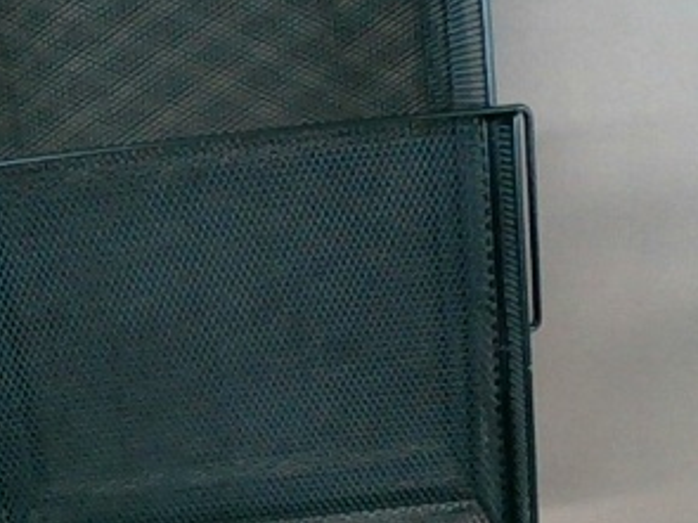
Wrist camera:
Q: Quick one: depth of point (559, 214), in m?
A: Estimated at 0.506 m.
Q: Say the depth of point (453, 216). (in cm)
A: Roughly 43.2 cm.
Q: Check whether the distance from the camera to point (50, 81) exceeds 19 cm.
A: yes
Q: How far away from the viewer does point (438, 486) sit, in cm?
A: About 49.6 cm from the camera.
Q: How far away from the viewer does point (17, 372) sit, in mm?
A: Approximately 474 mm.
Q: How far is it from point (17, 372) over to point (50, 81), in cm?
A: About 15.5 cm, straight-line.
